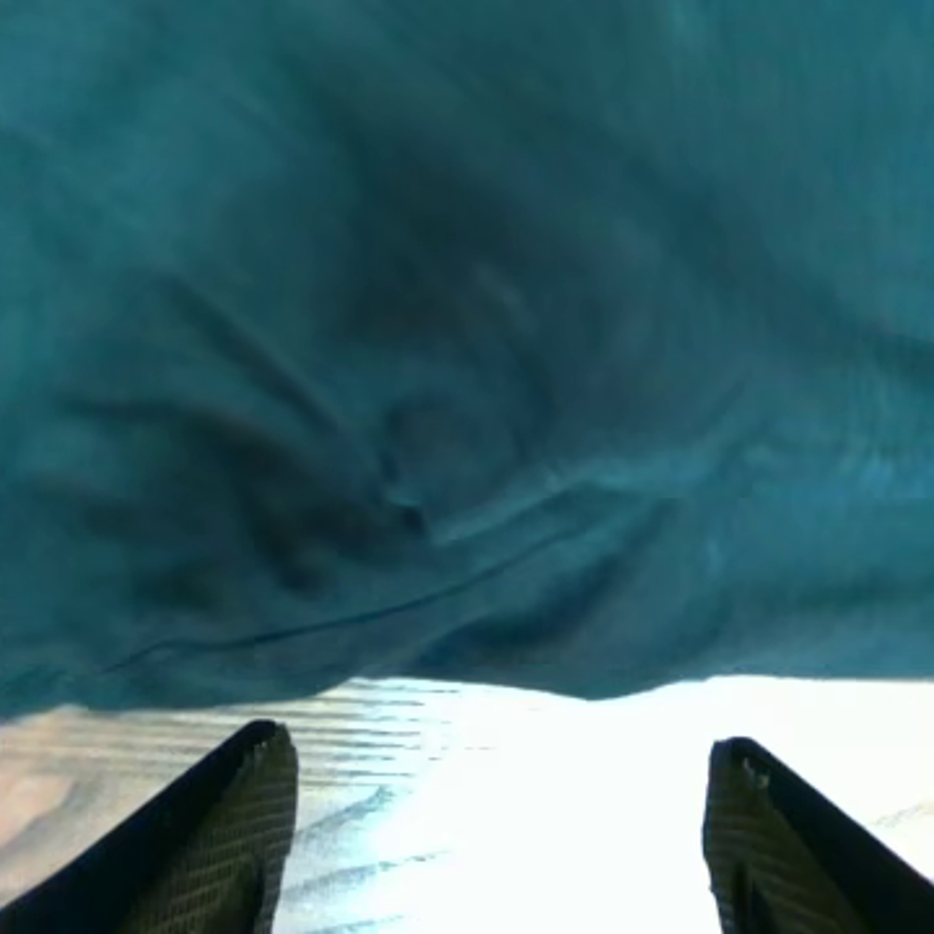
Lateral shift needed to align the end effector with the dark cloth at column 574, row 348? Maybe 1.4 cm to the right.
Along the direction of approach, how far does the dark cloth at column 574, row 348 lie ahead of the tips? Close to 8.3 cm.
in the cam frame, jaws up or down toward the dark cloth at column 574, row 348 Should be up.
